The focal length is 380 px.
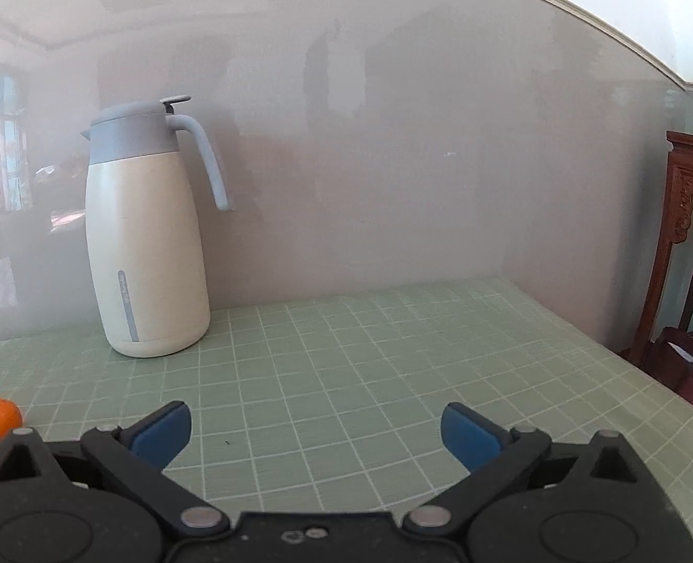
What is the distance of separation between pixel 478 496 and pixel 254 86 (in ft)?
1.617

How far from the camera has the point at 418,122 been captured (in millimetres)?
518

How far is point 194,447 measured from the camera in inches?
10.16

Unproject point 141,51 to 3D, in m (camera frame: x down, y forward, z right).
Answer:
(-0.298, 0.375, -0.247)

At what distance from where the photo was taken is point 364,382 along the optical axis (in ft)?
1.139

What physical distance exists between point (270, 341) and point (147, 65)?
37.9 centimetres

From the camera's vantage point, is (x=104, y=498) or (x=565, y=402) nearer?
(x=104, y=498)

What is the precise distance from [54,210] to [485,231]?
641mm

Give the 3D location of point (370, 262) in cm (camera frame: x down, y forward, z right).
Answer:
(-2.7, 55.7, 3.4)

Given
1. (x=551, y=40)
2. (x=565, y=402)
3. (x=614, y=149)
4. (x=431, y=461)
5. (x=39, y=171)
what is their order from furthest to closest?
(x=614, y=149) → (x=551, y=40) → (x=39, y=171) → (x=565, y=402) → (x=431, y=461)

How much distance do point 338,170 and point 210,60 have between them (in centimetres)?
22.5

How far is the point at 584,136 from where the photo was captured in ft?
2.043

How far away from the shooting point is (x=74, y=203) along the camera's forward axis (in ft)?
1.326

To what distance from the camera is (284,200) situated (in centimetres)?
49.3

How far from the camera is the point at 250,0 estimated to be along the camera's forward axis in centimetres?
39.6

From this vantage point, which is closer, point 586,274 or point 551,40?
point 551,40

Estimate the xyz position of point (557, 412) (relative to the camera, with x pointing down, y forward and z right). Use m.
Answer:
(0.111, 0.293, 0.189)

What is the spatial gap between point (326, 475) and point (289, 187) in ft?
1.185

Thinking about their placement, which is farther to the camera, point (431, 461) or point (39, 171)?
point (39, 171)

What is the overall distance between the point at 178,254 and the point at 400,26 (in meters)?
0.431

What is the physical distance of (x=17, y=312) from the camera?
407mm

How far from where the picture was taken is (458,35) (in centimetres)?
49.2

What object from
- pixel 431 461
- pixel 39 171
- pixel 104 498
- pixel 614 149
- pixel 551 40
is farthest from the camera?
pixel 614 149
